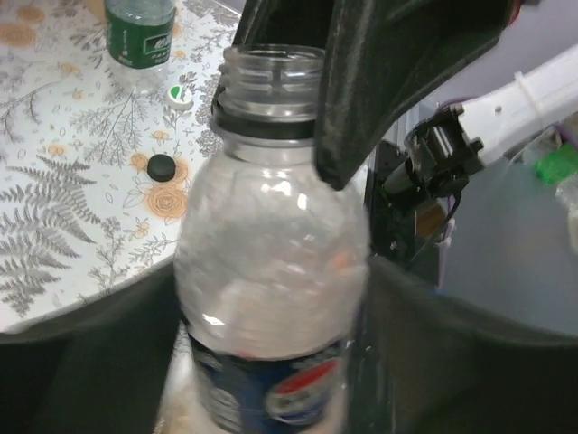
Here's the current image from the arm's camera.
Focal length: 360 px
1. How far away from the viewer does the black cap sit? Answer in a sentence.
Along the camera's viewing axis, the black cap is 38.5 centimetres out.
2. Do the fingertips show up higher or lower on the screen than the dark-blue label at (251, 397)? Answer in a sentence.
The fingertips are higher in the image.
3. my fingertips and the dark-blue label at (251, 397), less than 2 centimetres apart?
no
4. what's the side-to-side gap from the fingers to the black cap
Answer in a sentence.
Measured left/right from the fingertips, the black cap sits 13.1 centimetres left.
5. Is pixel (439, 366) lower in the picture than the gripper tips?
Yes.
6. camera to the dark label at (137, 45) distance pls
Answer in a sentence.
The depth of the dark label at (137, 45) is 36.0 centimetres.
